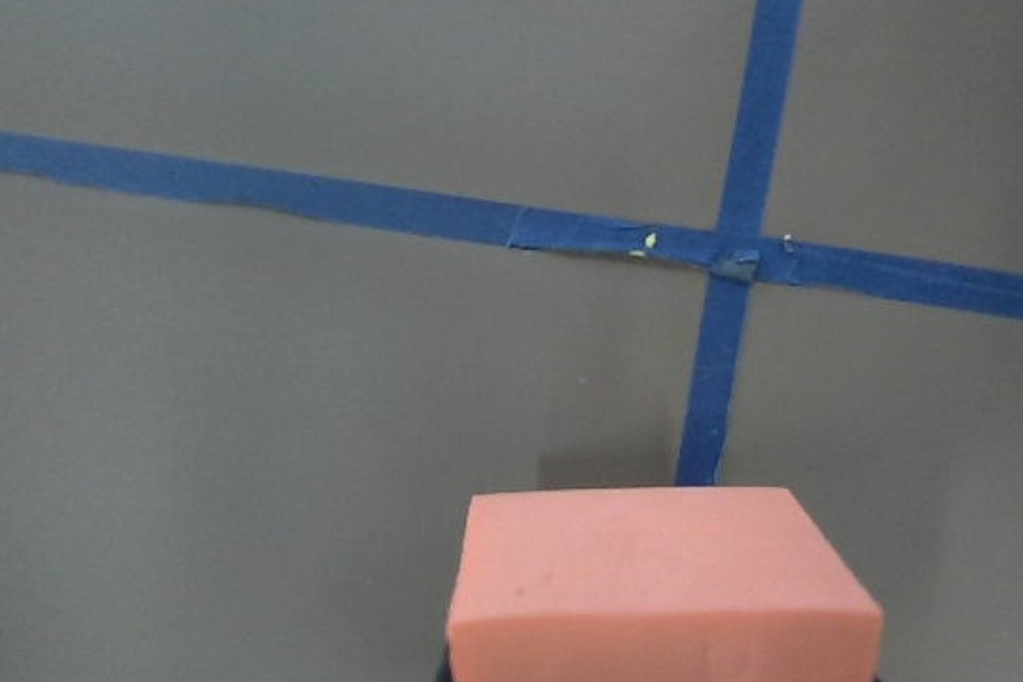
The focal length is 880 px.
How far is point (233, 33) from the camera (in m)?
0.20
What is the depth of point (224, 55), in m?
0.20
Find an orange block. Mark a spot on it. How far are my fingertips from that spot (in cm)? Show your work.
Where the fingertips would meet: at (645, 675), depth ≈ 16.0 cm
Orange block: at (665, 648), depth ≈ 11.5 cm
Ahead = object depth - fingertip depth = 11.5 - 16.0 = -4.5 cm
Right of the fingertips ≈ -0.1 cm
Down from the fingertips ≈ -2.0 cm
Distance = √(ahead² + right² + down²) = √((-4.5)² + (-0.1)² + (-2.0)²) = 4.9 cm
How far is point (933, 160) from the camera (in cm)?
19.6
